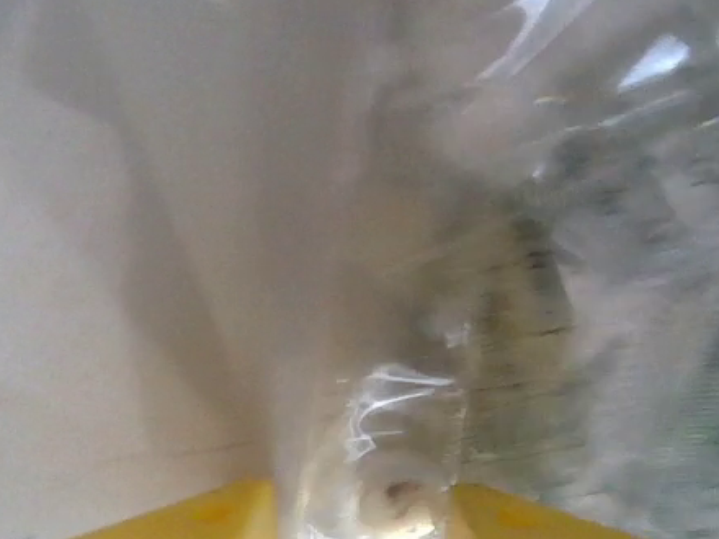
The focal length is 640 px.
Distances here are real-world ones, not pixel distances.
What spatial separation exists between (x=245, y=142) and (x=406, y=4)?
0.073ft

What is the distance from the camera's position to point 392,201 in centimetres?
7.6

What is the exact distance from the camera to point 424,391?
0.289 ft

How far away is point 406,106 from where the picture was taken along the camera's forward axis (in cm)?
7.1

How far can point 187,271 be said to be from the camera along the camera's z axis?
7.7 centimetres

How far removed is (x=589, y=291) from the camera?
8.3cm

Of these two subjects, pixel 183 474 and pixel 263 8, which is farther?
pixel 183 474

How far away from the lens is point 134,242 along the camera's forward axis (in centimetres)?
7.5

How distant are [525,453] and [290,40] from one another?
0.217 feet

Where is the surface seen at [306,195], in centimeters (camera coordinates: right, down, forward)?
(-0.6, -0.9, 7.4)

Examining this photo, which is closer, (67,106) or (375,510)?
(67,106)

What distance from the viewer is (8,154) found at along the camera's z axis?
69 mm

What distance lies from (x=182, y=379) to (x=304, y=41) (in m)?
0.04

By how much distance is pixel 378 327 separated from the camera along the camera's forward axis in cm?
8.3

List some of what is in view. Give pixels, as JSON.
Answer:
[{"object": "crinkled clear packet", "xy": [551, 267]}]

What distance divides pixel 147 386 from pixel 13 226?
1.02 inches

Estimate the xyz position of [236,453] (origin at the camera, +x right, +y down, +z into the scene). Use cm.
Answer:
(-1.8, 2.6, 9.0)
